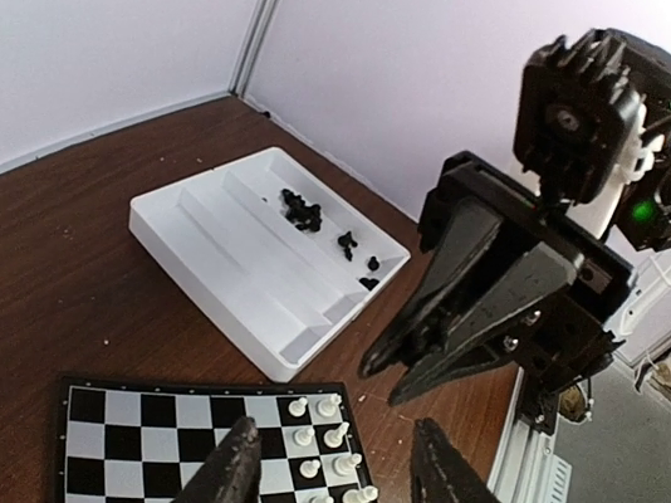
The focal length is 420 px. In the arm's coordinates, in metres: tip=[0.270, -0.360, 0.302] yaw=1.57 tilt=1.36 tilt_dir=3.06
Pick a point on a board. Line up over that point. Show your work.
Board: at (133, 439)
Spot straight below the gripper: below the image
Error right in the image ≈ -0.074 m
Error up in the image ≈ 0.078 m
Image right, in the arm's axes = (cos(yaw), sin(yaw)) = (cos(1.57), sin(1.57)) = (0.001, 1.000)
Image up, in the arm's axes = (-sin(yaw), cos(yaw)) = (-1.000, 0.001)
Move = error right · image right + error up · image up = -0.074 · (0.001, 1.000) + 0.078 · (-1.000, 0.001) = (-0.078, -0.074) m
New position = tip + move = (0.270, -0.360) + (-0.078, -0.074) = (0.192, -0.434) m
Distance to move = √((-0.078)² + (-0.074)²) = 0.108 m
Lined up before the move (within 0.02 m)? 0.108 ≥ 0.02, so no
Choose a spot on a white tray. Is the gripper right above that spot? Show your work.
White tray: at (275, 284)
Spot straight below the gripper: below the image
Error right in the image ≈ 0.030 m
Error up in the image ≈ 0.308 m
Image right, in the arm's axes = (cos(yaw), sin(yaw)) = (cos(1.57), sin(1.57)) = (0.001, 1.000)
Image up, in the arm's axes = (-sin(yaw), cos(yaw)) = (-1.000, 0.001)
Move = error right · image right + error up · image up = 0.030 · (0.001, 1.000) + 0.308 · (-1.000, 0.001) = (-0.308, 0.030) m
New position = tip + move = (0.270, -0.360) + (-0.308, 0.030) = (-0.038, -0.330) m
Distance to move = √((-0.308)² + 0.030²) = 0.309 m
Lined up (within 0.02 m)? 0.309 ≥ 0.02, so no
